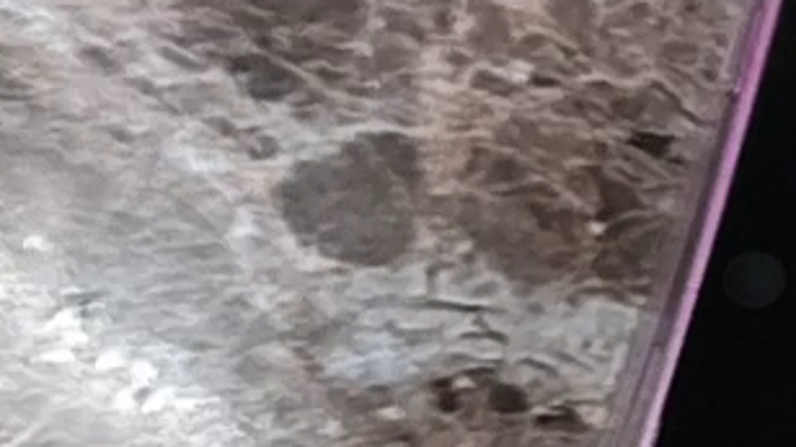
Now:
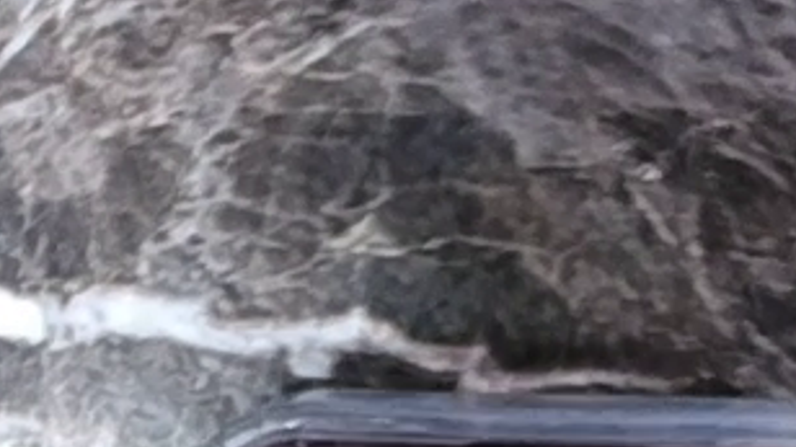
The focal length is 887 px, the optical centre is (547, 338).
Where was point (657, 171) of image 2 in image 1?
out of view
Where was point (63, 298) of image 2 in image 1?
out of view
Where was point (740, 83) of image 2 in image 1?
out of view
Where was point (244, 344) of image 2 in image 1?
out of view
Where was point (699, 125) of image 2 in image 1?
out of view
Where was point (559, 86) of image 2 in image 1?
out of view
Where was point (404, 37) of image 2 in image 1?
out of view
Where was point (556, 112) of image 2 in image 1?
out of view
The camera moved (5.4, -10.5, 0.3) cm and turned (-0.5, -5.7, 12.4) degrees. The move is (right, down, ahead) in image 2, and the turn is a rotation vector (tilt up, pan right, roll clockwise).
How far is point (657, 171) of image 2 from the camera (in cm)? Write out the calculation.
Same point in image 1: out of view, so can't triangulate
Depth ≈ 8.8 cm
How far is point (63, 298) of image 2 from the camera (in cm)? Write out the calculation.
Same point in image 1: out of view, so can't triangulate
Depth ≈ 8.7 cm
